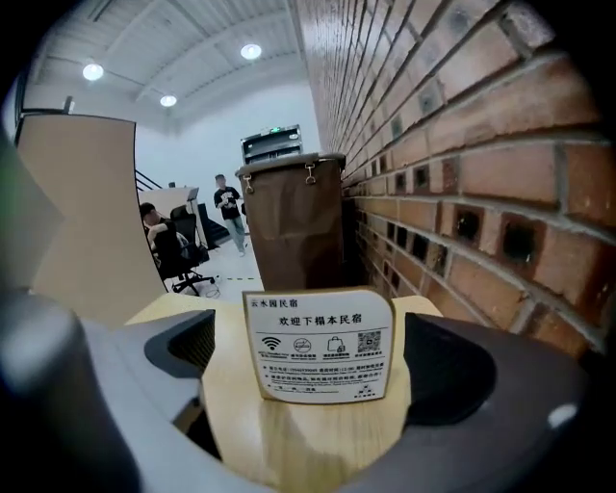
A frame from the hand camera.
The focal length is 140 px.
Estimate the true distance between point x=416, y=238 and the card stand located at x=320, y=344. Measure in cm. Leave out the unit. 25.6
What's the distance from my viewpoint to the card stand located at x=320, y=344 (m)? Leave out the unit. 0.098
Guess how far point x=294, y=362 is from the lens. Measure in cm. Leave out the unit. 9.9
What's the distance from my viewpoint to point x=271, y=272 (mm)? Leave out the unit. 577
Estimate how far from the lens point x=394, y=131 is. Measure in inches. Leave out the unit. 9.3
